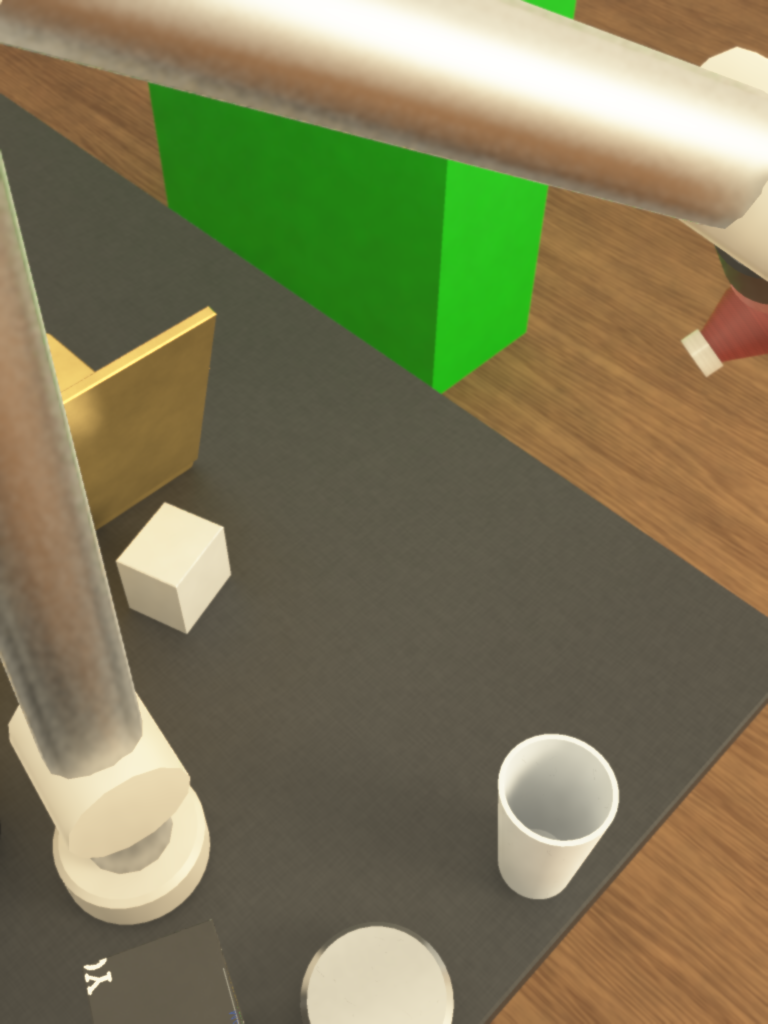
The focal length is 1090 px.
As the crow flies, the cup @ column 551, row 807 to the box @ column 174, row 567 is 299 millimetres.
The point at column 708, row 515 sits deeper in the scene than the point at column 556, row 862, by 1076 millimetres.
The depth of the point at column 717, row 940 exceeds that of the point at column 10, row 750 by 544 millimetres.
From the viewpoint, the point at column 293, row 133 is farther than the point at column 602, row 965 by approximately 438 millimetres.
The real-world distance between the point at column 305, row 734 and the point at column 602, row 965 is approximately 703 millimetres.
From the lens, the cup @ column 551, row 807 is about 673 millimetres away.
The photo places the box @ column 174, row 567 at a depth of 754 millimetres.
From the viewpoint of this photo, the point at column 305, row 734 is 739 millimetres away.
